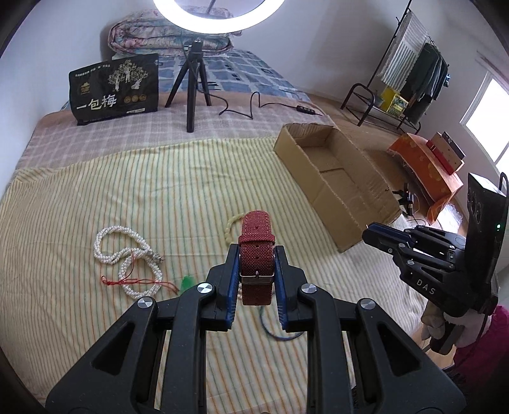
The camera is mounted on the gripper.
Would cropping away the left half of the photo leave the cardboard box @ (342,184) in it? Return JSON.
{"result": "yes"}
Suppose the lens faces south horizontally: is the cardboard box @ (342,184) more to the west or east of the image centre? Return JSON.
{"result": "west"}
